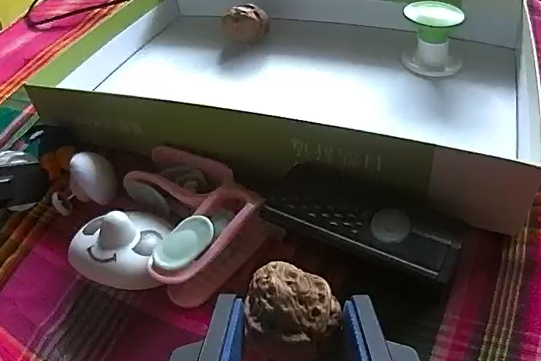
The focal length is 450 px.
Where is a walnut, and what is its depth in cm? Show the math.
Position in the image: (293, 310)
Opposite edges: (246, 295), (332, 334)
Apparent span = √((332 - 246)² + (334 - 295)²) = 94 px
Real span ≈ 2.6 cm
Distance = focal length · real span / apparent span = 450 · 2.6 / 94 = 12.4 cm
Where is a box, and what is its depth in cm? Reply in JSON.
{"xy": [326, 88], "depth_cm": 22.4}
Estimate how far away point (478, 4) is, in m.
0.23
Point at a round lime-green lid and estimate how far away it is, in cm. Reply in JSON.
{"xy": [436, 20], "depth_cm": 20.6}
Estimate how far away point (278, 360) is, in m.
0.12
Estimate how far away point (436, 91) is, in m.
0.21
